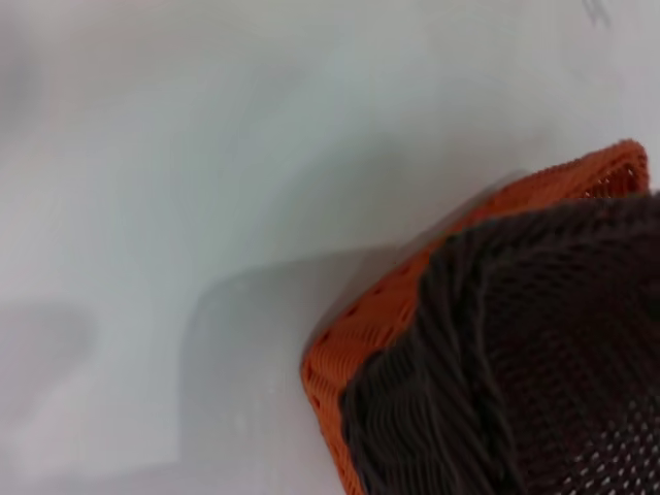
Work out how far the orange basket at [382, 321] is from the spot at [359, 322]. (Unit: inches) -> 0.7 inches.
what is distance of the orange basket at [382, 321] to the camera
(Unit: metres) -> 0.322 metres.
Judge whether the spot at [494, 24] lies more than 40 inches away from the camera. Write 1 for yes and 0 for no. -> 0
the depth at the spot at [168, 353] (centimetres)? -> 30.3 centimetres.
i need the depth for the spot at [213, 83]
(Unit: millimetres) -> 295 millimetres.
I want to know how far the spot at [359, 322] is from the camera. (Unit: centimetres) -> 33.7 centimetres.
